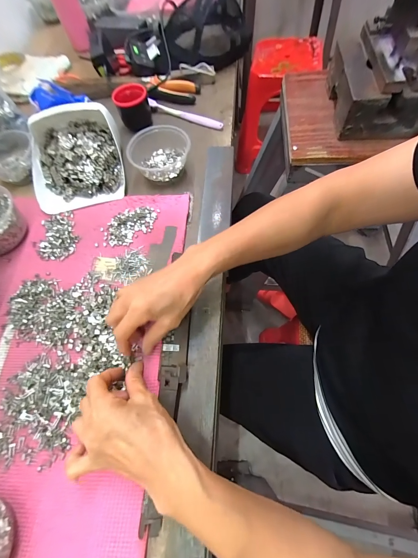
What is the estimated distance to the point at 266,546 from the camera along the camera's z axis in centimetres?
20.5

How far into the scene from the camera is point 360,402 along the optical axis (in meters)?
0.320

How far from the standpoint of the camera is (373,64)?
487 mm

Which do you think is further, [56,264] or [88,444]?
[56,264]

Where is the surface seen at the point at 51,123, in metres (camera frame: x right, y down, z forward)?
(-0.285, -0.282, 0.464)

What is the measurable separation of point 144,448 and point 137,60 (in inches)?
28.83

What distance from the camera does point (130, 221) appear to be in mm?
414

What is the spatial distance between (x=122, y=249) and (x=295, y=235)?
0.839 ft

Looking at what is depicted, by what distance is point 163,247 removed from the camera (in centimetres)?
40.0

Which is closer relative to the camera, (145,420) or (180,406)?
(145,420)

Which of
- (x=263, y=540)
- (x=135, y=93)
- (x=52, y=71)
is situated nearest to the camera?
(x=263, y=540)

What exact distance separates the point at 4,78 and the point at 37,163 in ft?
1.141

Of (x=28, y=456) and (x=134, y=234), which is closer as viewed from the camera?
(x=28, y=456)

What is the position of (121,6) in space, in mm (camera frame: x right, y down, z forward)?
(-255, -795, 747)

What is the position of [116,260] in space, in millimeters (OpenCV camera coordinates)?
(-141, -28, 390)

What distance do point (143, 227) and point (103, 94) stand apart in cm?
41.4

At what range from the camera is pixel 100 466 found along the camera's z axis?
245 millimetres

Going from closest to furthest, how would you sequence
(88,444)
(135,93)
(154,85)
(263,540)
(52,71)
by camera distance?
(263,540) < (88,444) < (135,93) < (154,85) < (52,71)

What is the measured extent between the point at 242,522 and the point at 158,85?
0.716 metres

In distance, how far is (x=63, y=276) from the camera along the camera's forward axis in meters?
0.388

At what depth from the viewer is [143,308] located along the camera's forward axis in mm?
273

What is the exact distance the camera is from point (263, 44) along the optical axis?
1.110 m

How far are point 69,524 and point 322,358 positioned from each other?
391mm
